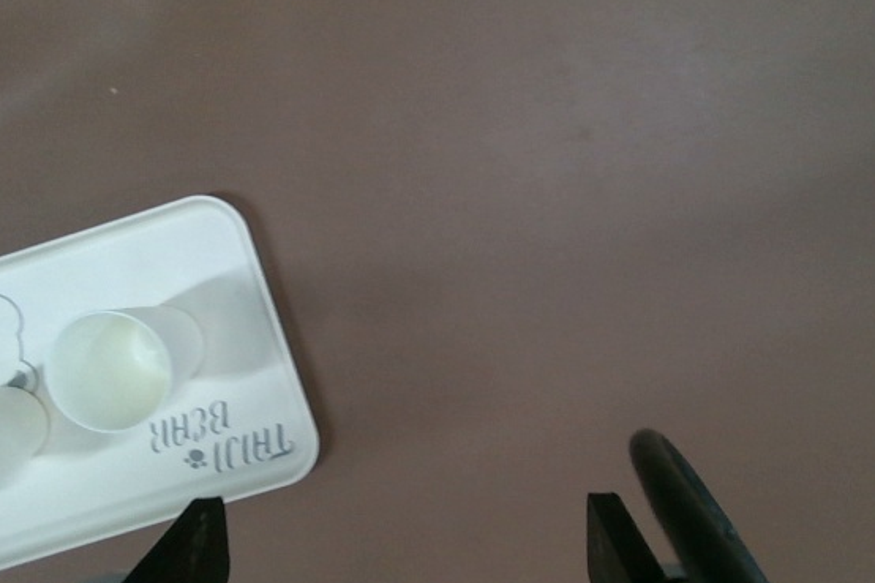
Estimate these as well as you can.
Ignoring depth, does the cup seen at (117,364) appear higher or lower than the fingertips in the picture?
The cup seen at (117,364) is higher in the picture.
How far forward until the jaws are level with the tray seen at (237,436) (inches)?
11.2 inches along the approach axis.
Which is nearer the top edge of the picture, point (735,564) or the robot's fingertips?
The robot's fingertips are nearer the top of the picture than point (735,564).
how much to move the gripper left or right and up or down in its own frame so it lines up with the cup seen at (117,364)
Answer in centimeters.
The in-plane displacement from the gripper axis to the cup seen at (117,364) amounts to 21.7 centimeters to the left and 2.9 centimeters down.
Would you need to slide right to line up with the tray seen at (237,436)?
No
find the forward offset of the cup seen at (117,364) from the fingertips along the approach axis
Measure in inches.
10.3 inches along the approach axis.
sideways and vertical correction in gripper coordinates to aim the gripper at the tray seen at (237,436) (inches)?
The gripper should go 5.6 inches to the left and 3.6 inches down.
